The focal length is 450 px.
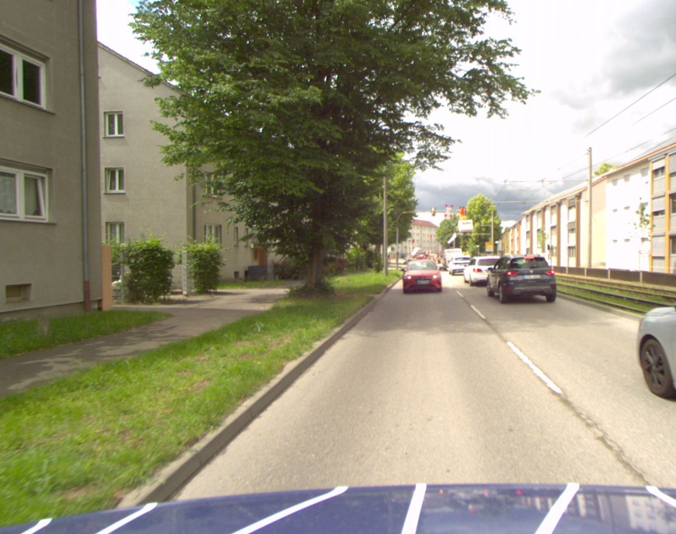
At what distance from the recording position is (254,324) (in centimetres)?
1021

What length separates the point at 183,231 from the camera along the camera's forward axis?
22638mm

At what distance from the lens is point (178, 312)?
1422 centimetres

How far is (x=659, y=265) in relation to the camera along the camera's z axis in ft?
89.6

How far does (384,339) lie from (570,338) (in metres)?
3.82

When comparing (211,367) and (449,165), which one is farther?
(449,165)

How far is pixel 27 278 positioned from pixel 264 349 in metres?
6.50

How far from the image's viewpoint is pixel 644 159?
31.2m

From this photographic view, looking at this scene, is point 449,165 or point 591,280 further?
point 591,280

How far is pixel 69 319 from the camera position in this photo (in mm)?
12448

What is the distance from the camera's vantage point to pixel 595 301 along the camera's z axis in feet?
52.7

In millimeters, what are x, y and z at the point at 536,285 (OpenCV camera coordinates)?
(5996, 567, 12576)

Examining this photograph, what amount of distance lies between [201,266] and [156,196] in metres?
6.18

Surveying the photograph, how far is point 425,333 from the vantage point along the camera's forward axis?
10.1m

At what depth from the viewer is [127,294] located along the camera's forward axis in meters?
15.8

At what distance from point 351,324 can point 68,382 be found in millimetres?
5933

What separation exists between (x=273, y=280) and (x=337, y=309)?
15946 mm

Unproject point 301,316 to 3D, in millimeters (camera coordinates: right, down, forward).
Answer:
(-736, 1190, 11167)

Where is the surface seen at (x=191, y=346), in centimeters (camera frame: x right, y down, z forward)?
(-231, 132, 815)

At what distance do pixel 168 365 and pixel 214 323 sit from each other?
4.89m

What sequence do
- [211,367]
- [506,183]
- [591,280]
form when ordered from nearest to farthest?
[211,367] < [591,280] < [506,183]

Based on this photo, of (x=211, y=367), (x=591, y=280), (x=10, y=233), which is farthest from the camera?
(x=591, y=280)

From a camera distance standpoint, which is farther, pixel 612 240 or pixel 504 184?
pixel 612 240
